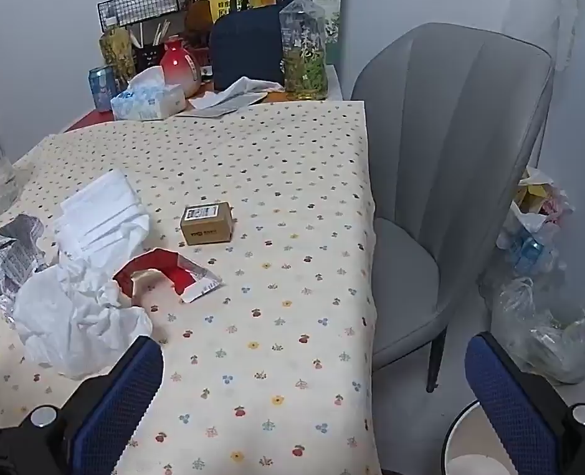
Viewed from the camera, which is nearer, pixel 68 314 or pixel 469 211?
pixel 68 314

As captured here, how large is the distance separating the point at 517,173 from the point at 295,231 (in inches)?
13.85

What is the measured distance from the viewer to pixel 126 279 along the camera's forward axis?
11.88 inches

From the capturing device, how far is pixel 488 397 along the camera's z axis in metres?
0.086

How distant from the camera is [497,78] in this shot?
560 mm

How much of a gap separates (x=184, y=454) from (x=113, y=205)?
0.236 m

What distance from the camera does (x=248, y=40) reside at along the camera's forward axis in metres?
0.735

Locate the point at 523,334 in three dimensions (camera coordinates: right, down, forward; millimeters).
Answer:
(632, 274, 893)

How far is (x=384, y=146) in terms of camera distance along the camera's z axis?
83.2 centimetres

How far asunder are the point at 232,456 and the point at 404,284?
0.579m

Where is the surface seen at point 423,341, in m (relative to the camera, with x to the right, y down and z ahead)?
(0.237, 0.191, 0.650)

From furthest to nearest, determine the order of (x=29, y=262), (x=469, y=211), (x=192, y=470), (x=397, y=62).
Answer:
(x=397, y=62), (x=469, y=211), (x=29, y=262), (x=192, y=470)

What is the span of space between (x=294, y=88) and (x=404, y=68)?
253 mm

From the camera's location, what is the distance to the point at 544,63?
18.70 inches

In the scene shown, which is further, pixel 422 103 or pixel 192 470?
pixel 422 103

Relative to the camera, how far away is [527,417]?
6.6 centimetres

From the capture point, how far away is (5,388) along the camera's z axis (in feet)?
0.790

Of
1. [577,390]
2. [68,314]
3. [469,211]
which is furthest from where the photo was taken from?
[577,390]

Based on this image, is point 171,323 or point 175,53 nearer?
point 171,323

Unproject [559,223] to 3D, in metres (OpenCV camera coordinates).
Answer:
(0.863, -0.039, 1.021)

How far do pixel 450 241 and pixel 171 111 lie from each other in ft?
1.997

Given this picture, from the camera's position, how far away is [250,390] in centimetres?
24.7

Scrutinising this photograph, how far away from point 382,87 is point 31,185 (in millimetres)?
737
